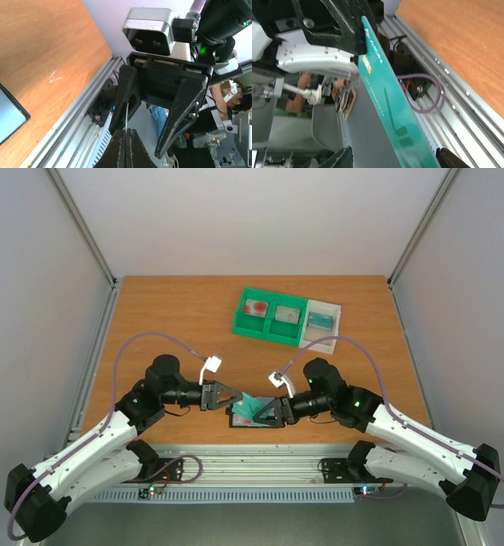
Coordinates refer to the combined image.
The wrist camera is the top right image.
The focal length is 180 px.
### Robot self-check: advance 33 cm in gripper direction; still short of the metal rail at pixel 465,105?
no

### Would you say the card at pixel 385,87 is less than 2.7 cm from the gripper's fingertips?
no

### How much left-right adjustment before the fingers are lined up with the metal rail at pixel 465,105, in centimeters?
12.9 right

